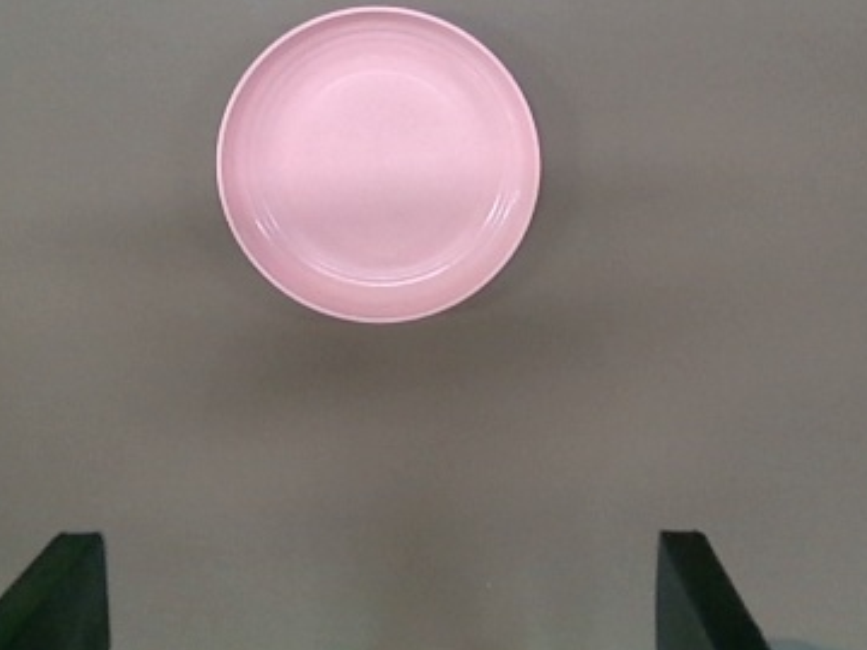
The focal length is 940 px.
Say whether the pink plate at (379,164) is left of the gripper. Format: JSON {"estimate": true}
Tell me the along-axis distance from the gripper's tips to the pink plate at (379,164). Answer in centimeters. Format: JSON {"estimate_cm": 43.4}
